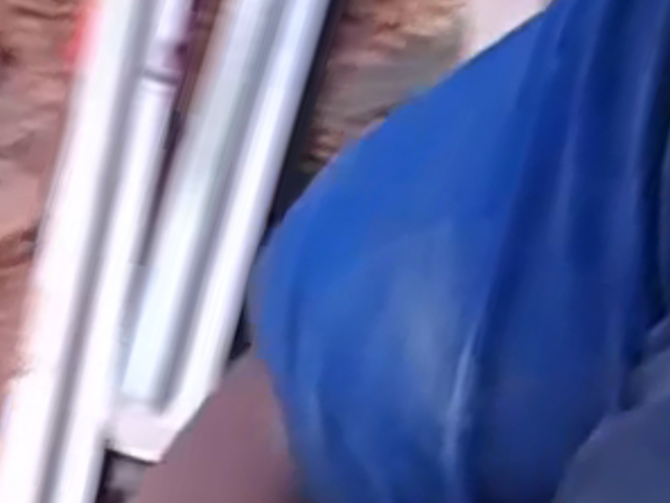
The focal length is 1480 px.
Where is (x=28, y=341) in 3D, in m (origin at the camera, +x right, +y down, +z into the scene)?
(-0.319, 0.094, 1.516)

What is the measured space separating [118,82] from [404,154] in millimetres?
1292

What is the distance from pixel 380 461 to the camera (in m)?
0.359

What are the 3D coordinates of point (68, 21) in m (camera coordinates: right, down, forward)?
(-0.304, -0.264, 1.668)

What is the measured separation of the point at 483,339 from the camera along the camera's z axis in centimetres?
31.3

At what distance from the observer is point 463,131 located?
0.352 meters

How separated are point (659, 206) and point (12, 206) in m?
1.352

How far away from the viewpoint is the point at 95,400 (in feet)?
4.855

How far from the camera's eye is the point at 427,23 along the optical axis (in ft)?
5.667

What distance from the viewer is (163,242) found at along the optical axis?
62.27 inches

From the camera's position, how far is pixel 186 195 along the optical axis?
1.602m

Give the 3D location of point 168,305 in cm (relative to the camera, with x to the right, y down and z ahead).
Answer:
(-17.6, 5.7, 154.7)

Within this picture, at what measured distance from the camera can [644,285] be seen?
0.913ft

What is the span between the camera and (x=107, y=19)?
5.520 feet
